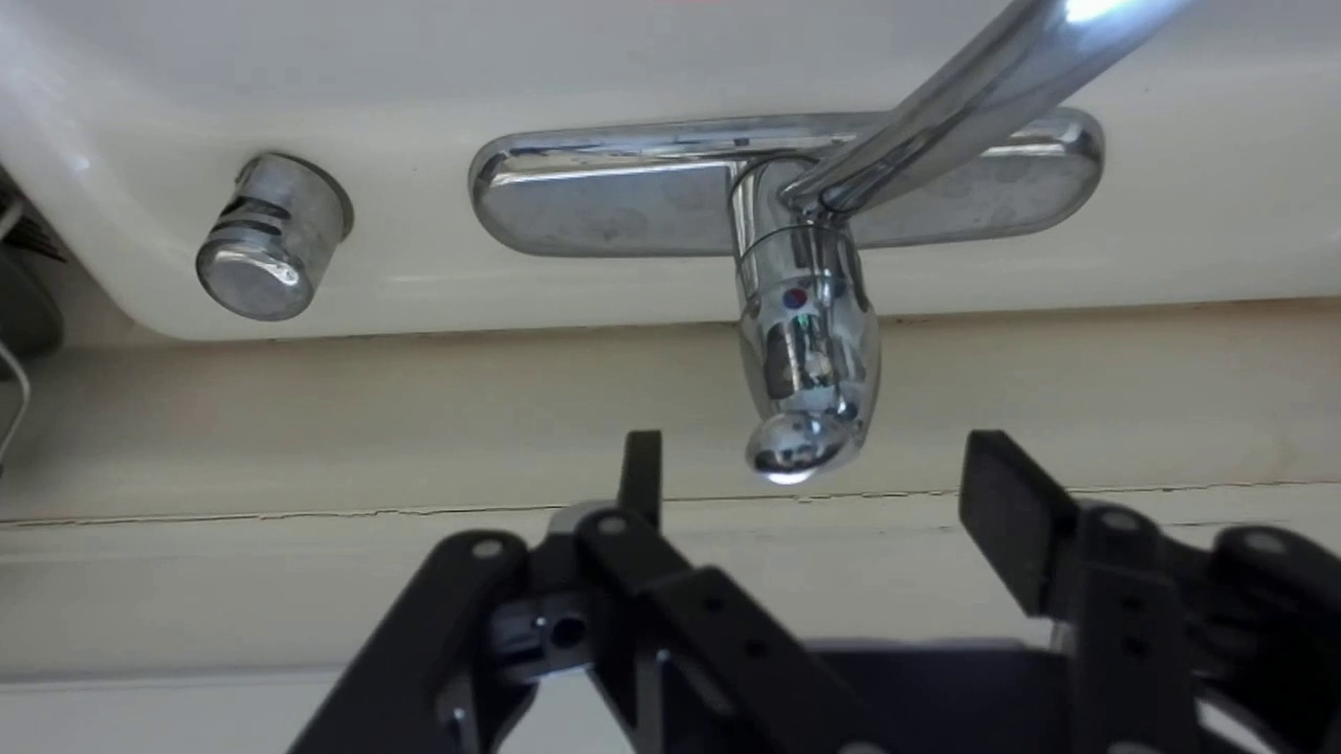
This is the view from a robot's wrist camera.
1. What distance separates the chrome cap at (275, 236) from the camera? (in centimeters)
approximately 28 centimeters
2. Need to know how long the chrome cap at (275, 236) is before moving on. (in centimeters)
approximately 7 centimeters
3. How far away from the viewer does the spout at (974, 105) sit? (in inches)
approximately 7 inches
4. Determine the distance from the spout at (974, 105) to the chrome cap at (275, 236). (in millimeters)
approximately 241 millimeters
